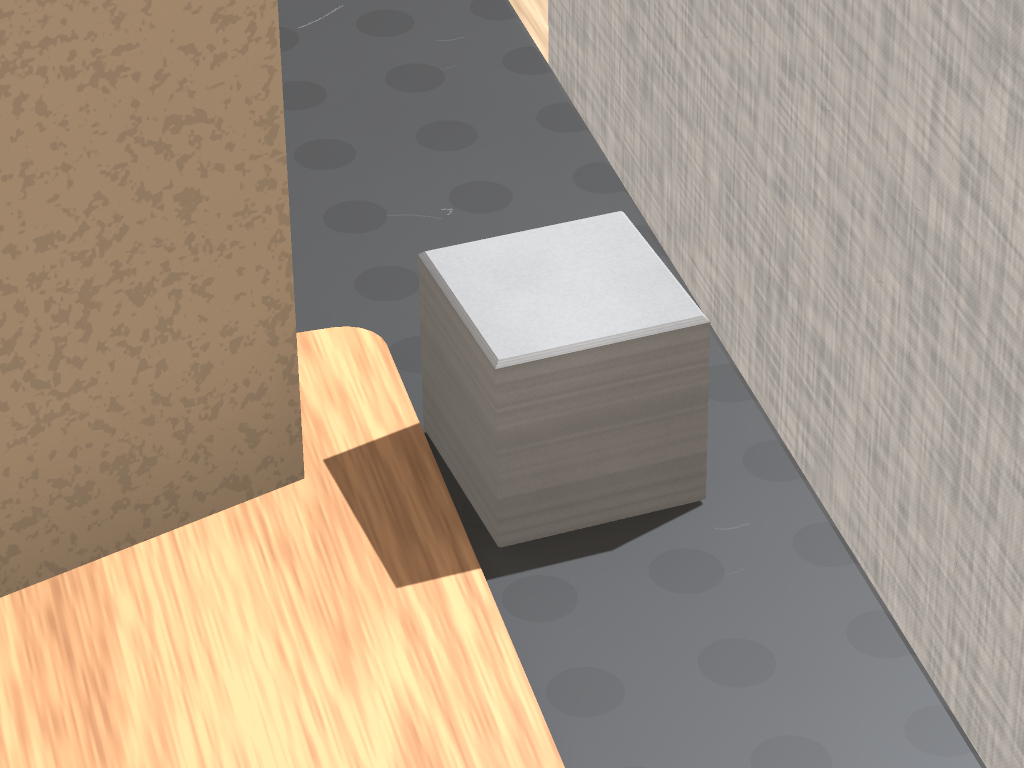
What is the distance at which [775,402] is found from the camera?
57.72 inches

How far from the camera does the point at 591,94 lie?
1.678 metres

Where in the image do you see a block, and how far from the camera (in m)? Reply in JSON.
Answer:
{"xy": [564, 377], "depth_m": 0.647}

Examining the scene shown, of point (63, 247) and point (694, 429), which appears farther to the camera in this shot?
point (694, 429)

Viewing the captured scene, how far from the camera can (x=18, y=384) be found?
62.7 centimetres

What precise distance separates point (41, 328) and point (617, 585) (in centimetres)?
12.3

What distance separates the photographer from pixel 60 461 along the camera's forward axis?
2.105ft

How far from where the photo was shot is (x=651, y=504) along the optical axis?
0.672 metres

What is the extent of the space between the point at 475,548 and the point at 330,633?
0.041 m

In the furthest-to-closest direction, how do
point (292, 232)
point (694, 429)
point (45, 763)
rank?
1. point (292, 232)
2. point (694, 429)
3. point (45, 763)

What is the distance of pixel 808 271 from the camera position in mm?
1392

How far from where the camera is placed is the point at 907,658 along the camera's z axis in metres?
0.635

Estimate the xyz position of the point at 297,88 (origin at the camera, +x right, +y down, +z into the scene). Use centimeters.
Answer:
(-5.2, -7.2, 82.1)

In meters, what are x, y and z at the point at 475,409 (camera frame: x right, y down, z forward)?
(-0.007, 0.005, 0.658)

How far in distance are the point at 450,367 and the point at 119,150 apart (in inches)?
3.52

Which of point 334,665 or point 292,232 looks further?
point 292,232

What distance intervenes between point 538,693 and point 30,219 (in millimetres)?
129

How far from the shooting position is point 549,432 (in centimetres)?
65.2
